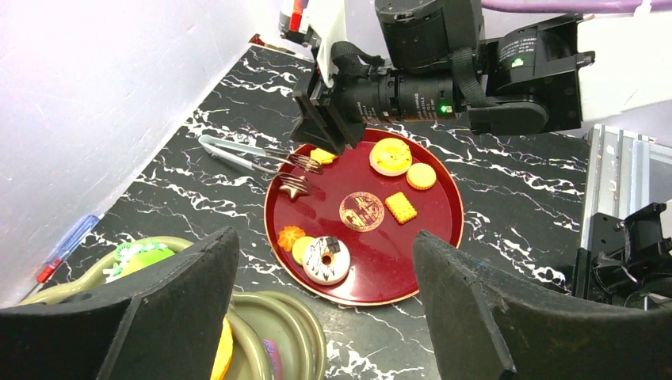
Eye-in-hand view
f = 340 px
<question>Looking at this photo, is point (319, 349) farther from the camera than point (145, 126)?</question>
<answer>nope</answer>
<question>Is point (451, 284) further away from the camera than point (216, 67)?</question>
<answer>nope</answer>
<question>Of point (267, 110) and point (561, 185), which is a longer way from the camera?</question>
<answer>point (267, 110)</answer>
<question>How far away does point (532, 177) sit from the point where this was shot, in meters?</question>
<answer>about 0.570m</answer>
